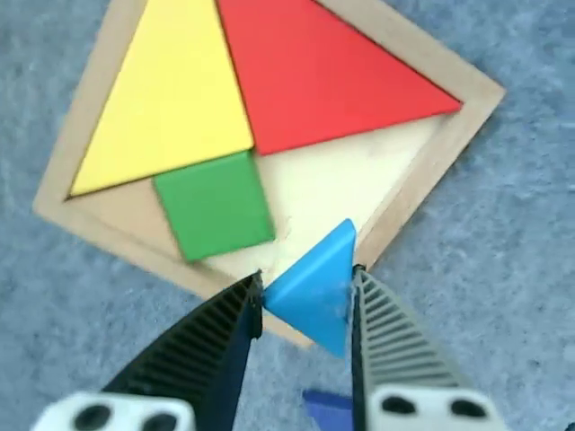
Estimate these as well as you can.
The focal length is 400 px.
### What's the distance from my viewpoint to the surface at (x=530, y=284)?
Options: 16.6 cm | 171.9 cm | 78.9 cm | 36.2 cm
16.6 cm

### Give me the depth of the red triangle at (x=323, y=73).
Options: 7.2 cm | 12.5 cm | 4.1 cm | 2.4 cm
12.5 cm

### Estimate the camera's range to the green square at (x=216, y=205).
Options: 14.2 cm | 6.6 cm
14.2 cm

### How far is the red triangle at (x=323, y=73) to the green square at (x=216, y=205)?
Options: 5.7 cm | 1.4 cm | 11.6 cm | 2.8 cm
5.7 cm

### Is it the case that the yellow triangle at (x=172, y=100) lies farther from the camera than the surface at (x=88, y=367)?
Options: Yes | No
No

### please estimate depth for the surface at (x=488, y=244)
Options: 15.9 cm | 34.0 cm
15.9 cm

